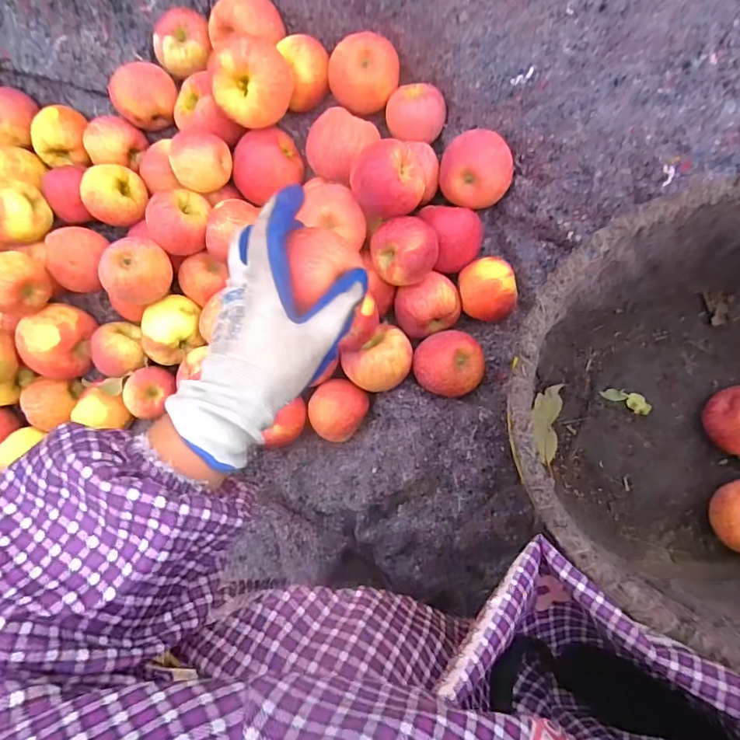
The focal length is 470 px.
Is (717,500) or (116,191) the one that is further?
(116,191)

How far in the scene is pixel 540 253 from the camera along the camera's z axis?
0.548m

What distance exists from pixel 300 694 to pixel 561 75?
548mm

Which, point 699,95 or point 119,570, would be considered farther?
point 699,95

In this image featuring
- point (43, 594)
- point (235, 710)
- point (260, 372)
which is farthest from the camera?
point (260, 372)

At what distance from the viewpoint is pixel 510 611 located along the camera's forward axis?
30.2 centimetres

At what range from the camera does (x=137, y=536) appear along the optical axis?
23.4cm

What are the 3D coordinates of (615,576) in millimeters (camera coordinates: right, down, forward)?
(180, 151, 346)

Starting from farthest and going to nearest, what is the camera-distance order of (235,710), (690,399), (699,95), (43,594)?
(690,399)
(699,95)
(43,594)
(235,710)

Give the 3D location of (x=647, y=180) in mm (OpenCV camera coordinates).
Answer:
(278, -190, 474)

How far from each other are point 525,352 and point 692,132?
0.943 ft

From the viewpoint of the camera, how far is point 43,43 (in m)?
0.569

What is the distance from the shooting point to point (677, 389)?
0.522 meters

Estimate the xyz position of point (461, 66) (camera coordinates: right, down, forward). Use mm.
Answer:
(96, -320, 498)

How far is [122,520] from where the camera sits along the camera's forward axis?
0.231 meters

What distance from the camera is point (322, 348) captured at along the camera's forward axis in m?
0.288

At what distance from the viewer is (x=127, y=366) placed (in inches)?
22.12

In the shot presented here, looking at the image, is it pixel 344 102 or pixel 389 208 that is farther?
pixel 344 102

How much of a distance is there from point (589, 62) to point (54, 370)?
671 millimetres

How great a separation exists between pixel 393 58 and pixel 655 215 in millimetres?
333

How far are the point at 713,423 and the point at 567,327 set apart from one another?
174mm

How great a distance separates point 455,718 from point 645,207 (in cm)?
37.7

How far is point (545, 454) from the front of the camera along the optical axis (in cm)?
50.3
